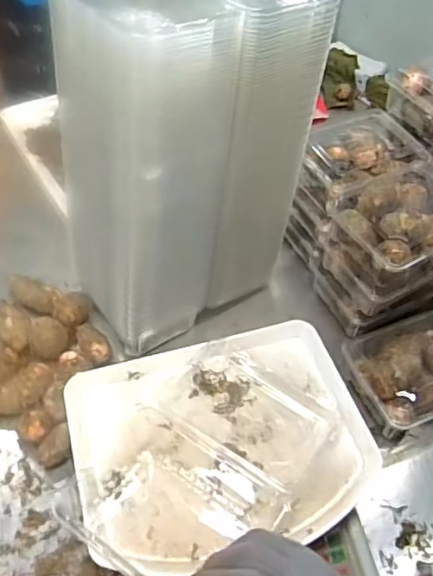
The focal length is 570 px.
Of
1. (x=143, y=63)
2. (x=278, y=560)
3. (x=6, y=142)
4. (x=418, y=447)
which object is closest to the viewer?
(x=278, y=560)

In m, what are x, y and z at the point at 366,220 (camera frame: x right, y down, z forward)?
(0.197, -0.091, 0.743)

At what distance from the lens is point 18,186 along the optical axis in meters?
1.086

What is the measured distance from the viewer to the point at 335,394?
0.666m

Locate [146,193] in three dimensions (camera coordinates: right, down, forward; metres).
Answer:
(-0.076, -0.103, 0.606)

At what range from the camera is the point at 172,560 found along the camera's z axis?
55.1 cm

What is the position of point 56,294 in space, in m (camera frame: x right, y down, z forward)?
(-0.236, 0.007, 0.842)

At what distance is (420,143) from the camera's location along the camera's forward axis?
2.717 ft

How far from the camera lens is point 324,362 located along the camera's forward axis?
0.695 meters

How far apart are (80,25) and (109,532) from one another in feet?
1.598

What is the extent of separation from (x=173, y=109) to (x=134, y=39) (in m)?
0.077

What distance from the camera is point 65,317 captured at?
0.823m

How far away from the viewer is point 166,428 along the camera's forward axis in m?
0.625

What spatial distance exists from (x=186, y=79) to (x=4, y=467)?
513 mm

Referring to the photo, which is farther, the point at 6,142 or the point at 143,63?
the point at 6,142

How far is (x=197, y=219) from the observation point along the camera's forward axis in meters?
0.698

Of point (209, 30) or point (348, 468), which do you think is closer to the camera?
point (209, 30)

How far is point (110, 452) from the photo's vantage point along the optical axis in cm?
60.1

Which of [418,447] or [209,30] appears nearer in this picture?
[209,30]

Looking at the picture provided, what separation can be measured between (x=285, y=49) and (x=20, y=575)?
635 millimetres

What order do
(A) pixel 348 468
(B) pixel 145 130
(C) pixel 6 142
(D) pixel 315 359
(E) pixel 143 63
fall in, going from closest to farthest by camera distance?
(E) pixel 143 63 < (B) pixel 145 130 < (A) pixel 348 468 < (D) pixel 315 359 < (C) pixel 6 142

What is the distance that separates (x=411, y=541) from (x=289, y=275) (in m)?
0.427

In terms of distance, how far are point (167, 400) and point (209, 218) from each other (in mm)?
226
